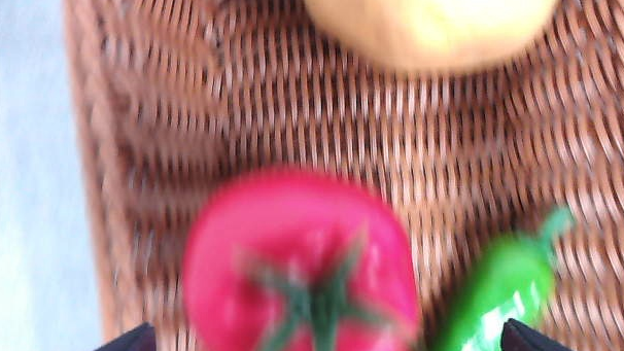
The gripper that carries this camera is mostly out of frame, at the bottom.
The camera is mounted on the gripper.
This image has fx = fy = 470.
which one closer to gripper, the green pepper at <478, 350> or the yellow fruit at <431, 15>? The green pepper.
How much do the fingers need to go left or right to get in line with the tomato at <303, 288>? 0.4 in left.
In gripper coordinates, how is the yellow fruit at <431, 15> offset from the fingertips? 1.3 in right / 3.2 in up / 2.6 in forward.
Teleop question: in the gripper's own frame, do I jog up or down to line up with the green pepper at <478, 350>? Down.
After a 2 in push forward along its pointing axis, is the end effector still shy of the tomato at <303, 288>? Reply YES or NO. NO.
